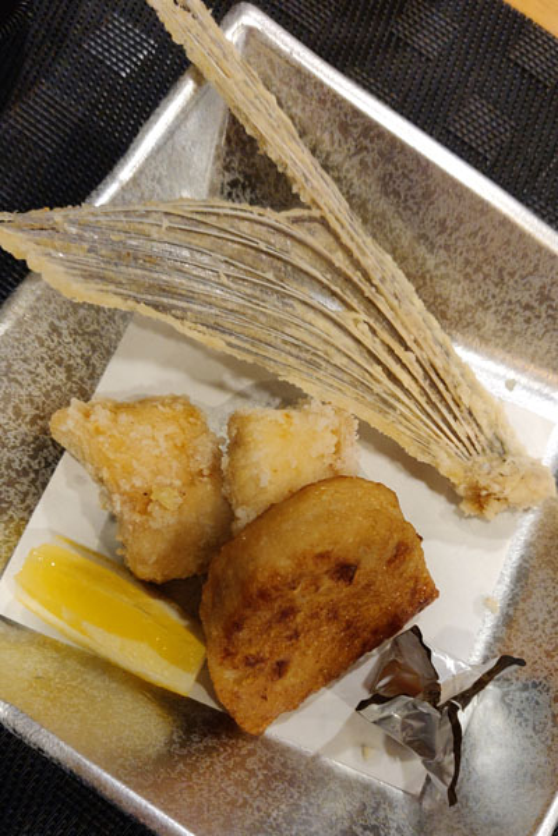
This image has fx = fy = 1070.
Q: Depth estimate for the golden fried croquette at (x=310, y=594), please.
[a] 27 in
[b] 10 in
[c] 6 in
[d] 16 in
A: b
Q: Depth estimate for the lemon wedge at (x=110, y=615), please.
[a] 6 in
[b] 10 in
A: b
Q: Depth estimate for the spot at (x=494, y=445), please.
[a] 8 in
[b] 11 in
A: b
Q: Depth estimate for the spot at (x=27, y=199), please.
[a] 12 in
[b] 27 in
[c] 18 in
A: a
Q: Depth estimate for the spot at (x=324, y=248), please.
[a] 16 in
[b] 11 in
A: b
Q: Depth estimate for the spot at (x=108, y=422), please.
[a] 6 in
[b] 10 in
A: b
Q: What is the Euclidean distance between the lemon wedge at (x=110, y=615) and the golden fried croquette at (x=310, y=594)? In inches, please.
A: 2 in
